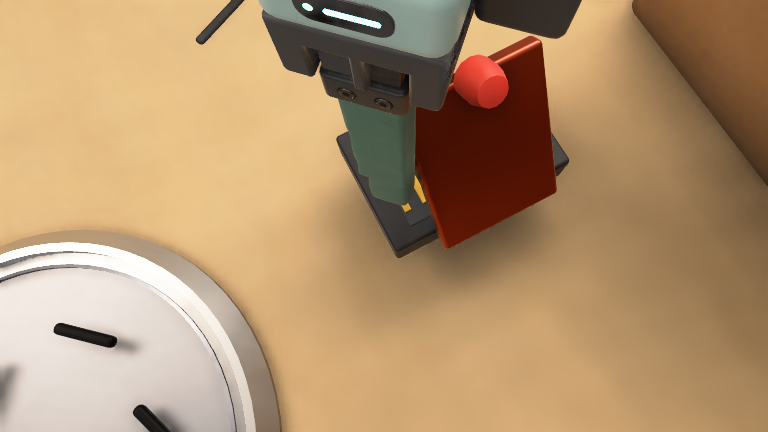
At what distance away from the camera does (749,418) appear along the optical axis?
0.269m

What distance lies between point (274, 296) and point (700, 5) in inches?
11.27

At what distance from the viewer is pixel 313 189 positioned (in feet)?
1.038

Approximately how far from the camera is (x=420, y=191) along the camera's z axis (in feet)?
0.851

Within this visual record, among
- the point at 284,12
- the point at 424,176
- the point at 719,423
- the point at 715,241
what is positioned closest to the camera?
the point at 284,12

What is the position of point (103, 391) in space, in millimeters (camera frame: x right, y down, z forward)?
(-154, 96, 285)

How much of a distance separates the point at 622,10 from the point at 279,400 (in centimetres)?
32.0

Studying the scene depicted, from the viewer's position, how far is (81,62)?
1.147 feet

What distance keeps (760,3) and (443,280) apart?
8.19 inches

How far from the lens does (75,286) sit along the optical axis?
11.87 inches

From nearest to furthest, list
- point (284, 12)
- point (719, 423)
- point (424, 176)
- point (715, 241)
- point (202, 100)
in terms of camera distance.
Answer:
point (284, 12) < point (424, 176) < point (719, 423) < point (715, 241) < point (202, 100)

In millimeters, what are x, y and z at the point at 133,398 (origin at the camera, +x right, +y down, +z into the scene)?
(-137, 100, 283)

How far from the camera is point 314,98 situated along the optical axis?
332 millimetres

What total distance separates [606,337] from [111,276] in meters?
0.283

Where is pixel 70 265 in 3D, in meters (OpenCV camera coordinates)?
(-0.183, 0.029, 0.302)

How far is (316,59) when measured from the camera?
0.119 metres

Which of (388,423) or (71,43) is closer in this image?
(388,423)

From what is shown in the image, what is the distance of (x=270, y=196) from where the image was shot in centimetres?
31.7

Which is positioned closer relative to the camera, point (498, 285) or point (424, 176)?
point (424, 176)

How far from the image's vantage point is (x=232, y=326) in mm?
288

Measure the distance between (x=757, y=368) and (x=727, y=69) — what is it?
0.533 feet

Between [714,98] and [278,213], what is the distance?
0.267 m
